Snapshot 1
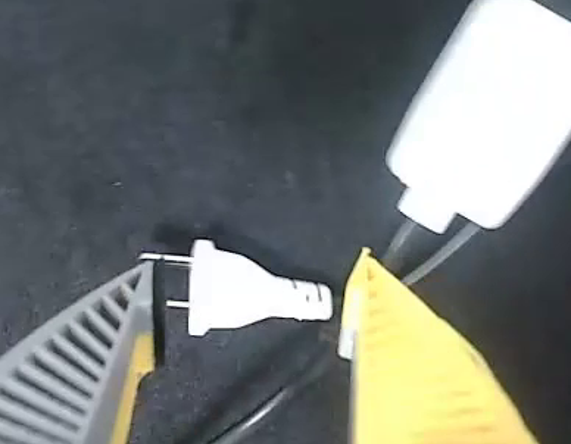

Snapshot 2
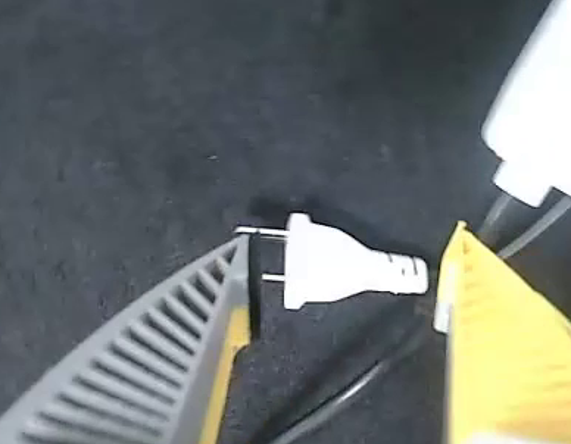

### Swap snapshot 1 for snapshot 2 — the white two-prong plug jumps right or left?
Right.

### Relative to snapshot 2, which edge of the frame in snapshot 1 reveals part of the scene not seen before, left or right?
Right.

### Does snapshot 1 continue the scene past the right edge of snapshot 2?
Yes.

